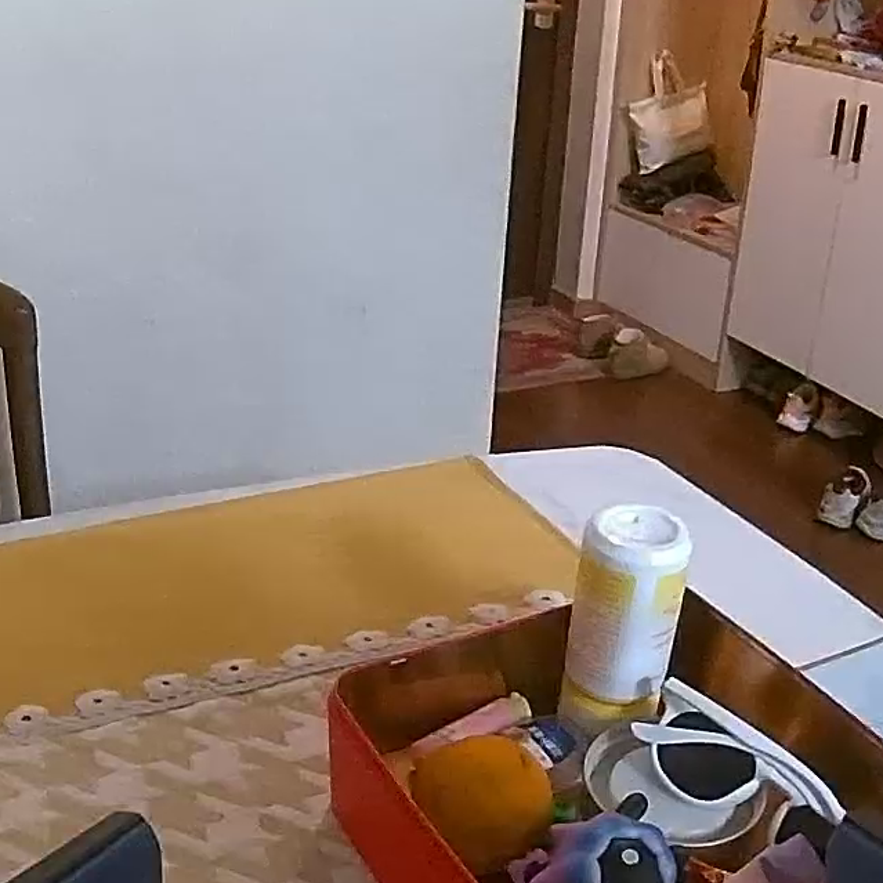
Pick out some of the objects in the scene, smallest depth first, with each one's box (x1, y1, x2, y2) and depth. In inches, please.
- yellow white can: [561, 504, 692, 730]; 16.1 in
- white sneaker: [817, 467, 872, 529]; 87.4 in
- white cabinet: [728, 59, 869, 370]; 91.1 in
- white tote bag: [627, 50, 713, 174]; 116.4 in

